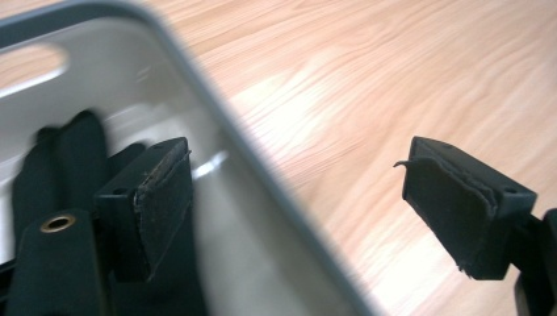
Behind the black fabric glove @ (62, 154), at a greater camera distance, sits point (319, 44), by 8.7 centimeters.
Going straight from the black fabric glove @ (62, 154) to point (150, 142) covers 5.8 centimeters.
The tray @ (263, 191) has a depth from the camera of 21.2 centimeters.
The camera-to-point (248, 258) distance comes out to 19.3 centimeters.
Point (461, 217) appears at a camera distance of 7.5 centimeters.
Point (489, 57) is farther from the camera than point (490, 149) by 5.5 centimeters.
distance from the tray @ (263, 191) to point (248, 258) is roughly 4.8 centimeters
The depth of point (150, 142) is 21.5 centimeters.
